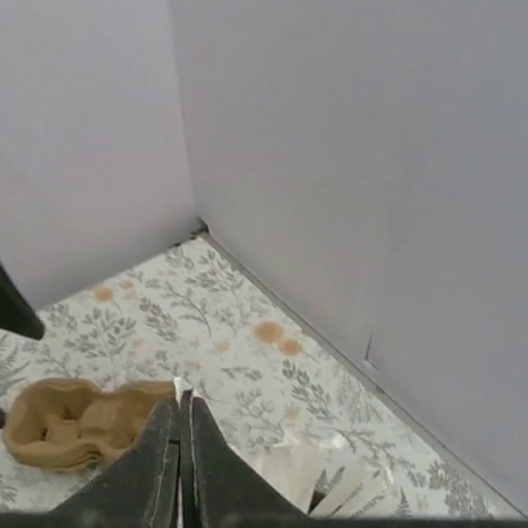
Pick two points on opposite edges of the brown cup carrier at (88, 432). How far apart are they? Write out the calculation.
Real size ≈ 9.5 cm
Edge pixels: (88, 466), (89, 383)
Apparent size = √((89 - 88)² + (466 - 383)²) = 83 px
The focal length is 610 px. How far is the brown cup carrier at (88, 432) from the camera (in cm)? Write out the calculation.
Distance from the camera = focal length × real size / apparent size = 610 × 9.5 / 83 = 69.8 cm
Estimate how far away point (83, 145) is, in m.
0.837
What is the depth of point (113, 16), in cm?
75.4
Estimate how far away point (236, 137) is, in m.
0.801
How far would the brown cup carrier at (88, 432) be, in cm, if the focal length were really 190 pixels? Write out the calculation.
Distance from the camera = focal length × real size / apparent size = 190 × 9.5 / 83 = 21.7 cm
